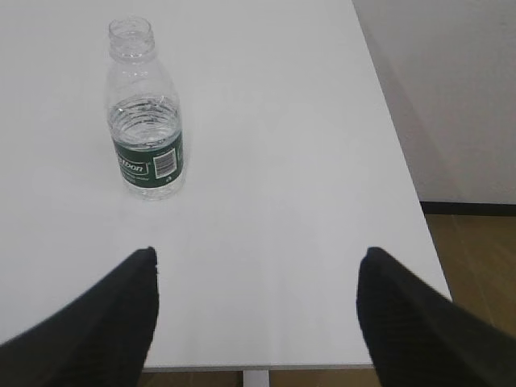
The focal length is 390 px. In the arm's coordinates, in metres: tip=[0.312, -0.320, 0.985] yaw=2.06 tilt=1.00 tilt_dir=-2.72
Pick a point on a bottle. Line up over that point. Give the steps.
Bottle: pixel (146, 113)
Going straight down, the gripper lands at: (222, 368)
Error right in the picture ≈ -0.068 m
Error up in the picture ≈ 0.168 m
Picture right, in the arm's axes = (cos(yaw), sin(yaw)) = (cos(2.06), sin(2.06)) = (-0.470, 0.883)
Picture up, in the arm's axes = (-sin(yaw), cos(yaw)) = (-0.883, -0.470)
Move = error right × picture right + error up × picture up = -0.068 × (-0.470, 0.883) + 0.168 × (-0.883, -0.470) = (-0.116, -0.139) m
New position = tip + move = (0.312, -0.320) + (-0.116, -0.139) = (0.196, -0.459) m
Distance to move = √((-0.116)² + (-0.139)²) = 0.181 m
Lined up to begin with (within 0.02 m)? 0.181 ≥ 0.02, so no
